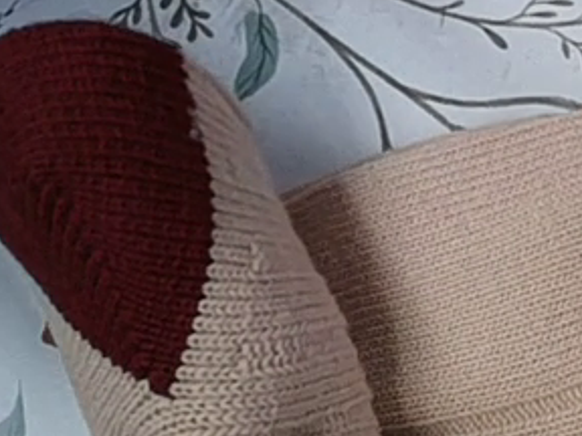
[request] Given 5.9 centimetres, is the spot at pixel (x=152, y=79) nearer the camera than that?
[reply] Nope
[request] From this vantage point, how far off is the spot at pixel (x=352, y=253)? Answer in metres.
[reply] Around 0.115 metres.
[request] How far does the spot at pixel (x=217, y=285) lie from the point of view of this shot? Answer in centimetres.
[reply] It's roughly 8.8 centimetres from the lens.
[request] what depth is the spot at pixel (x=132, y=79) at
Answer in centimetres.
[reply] About 8.9 centimetres.
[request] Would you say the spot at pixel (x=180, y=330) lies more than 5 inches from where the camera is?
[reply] Nope
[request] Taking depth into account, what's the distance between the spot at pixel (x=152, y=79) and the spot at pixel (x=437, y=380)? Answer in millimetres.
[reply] My estimate is 62 millimetres.
